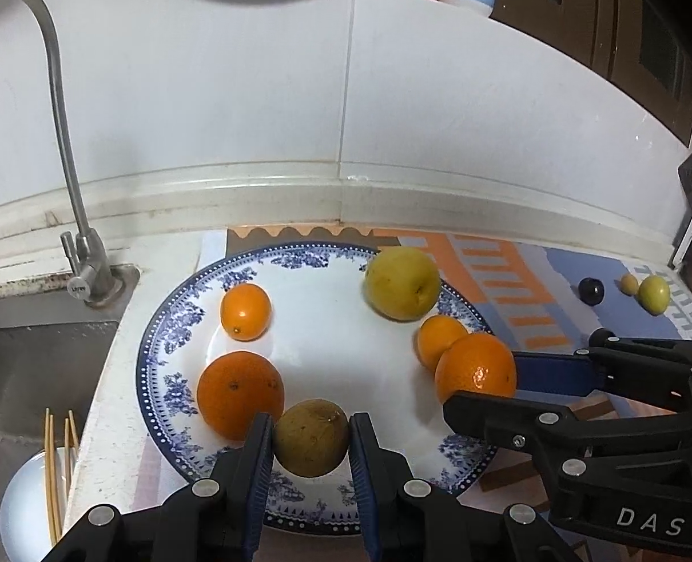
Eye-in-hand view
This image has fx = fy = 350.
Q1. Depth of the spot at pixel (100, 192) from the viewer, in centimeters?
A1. about 28.4 cm

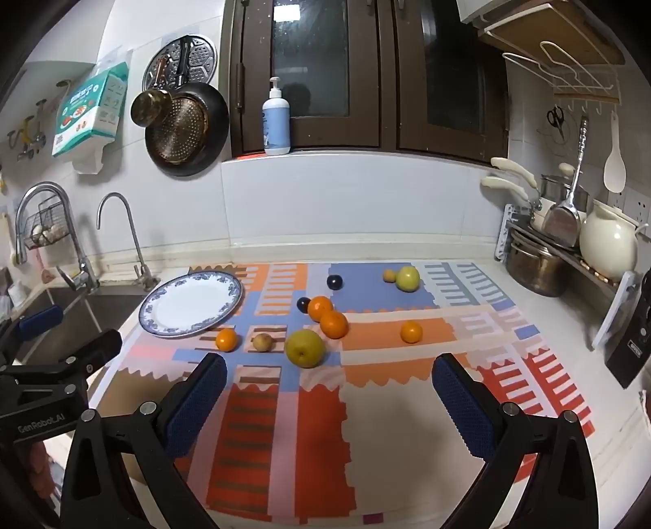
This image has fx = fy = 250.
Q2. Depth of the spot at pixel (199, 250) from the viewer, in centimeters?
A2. about 57.2 cm

